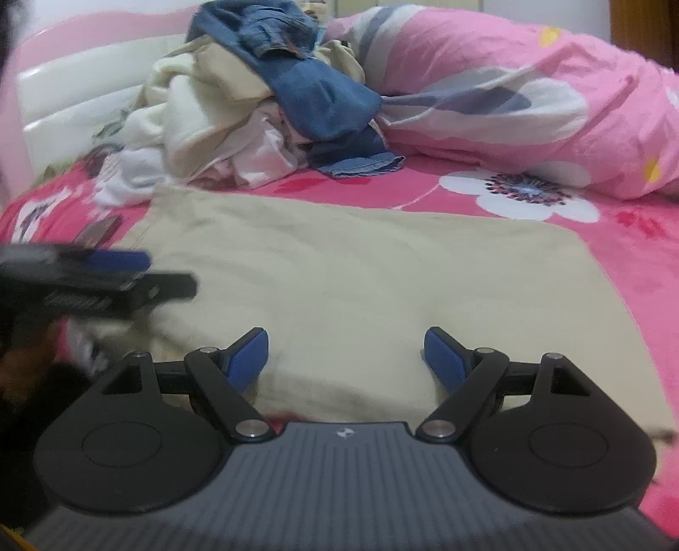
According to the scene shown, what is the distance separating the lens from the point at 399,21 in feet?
1.403

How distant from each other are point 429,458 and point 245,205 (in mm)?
286

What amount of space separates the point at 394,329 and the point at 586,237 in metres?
0.291

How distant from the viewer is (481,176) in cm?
46.0

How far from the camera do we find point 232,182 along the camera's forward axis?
44.4 cm

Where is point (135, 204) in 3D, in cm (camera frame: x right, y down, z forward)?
(-32.0, -9.1, 40.2)

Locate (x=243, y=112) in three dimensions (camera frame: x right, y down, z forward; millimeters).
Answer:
(-145, -216, 401)

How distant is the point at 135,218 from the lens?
1.202ft

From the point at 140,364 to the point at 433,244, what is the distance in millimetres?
225

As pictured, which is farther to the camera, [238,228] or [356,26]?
[356,26]

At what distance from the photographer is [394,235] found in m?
0.262

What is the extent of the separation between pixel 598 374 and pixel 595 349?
0.067 feet

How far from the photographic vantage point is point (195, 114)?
37.3cm

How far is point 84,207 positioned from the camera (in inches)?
16.46

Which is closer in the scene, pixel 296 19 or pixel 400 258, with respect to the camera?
pixel 400 258

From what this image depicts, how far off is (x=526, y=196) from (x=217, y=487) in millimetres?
478

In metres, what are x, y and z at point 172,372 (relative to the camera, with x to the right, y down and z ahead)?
(-0.052, 0.033, 0.081)

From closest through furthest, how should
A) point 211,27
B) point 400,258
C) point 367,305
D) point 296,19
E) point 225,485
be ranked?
point 225,485
point 367,305
point 400,258
point 211,27
point 296,19

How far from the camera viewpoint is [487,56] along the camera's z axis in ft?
1.219

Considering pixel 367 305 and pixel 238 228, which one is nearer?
pixel 367 305

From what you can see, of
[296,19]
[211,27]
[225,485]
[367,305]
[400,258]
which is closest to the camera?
[225,485]

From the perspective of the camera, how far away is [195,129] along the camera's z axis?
0.370 m

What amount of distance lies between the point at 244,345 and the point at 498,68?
1.607ft
